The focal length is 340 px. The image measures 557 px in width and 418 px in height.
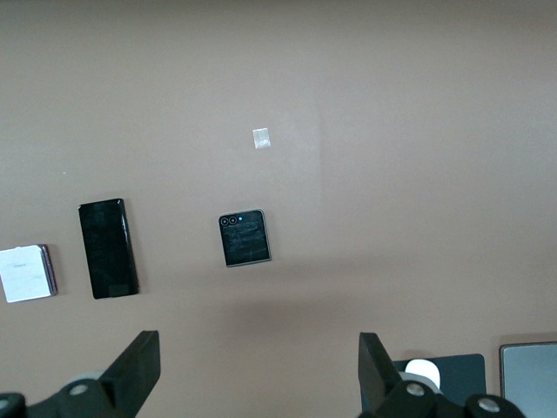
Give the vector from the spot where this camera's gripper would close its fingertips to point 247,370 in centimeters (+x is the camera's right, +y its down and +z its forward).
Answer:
(-4.6, 20.2, 39.8)

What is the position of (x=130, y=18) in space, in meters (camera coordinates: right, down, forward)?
(-0.234, -0.302, 0.521)

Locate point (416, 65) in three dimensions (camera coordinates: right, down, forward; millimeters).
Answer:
(211, -229, 522)

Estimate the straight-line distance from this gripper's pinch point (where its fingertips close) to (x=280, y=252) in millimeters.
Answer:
383

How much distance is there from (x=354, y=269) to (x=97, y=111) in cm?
48.4

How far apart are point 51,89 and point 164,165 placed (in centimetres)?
21.5

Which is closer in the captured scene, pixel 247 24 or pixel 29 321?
pixel 247 24

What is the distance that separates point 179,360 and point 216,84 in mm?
454

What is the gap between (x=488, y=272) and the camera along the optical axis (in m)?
0.545

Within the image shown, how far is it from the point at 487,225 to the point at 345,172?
245mm

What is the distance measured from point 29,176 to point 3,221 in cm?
8.7

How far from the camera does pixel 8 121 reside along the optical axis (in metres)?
0.536

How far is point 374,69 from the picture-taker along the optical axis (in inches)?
20.59

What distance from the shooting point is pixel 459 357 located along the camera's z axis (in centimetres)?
55.1

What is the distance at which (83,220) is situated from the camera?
1.784 feet

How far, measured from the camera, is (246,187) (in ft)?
1.772

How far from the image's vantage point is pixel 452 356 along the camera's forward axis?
1.811ft

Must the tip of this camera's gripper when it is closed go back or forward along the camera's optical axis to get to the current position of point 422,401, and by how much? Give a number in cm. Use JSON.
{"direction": "back", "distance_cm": 6.6}

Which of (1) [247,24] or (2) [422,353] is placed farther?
(2) [422,353]

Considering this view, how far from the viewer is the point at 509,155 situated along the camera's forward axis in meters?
0.531

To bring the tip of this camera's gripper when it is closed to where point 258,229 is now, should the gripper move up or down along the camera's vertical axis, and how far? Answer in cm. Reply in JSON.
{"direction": "up", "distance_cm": 3.6}

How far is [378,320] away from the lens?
55.3 centimetres

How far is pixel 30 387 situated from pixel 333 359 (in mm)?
515

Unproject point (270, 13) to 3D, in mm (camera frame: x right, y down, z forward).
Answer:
(-17, -308, 518)
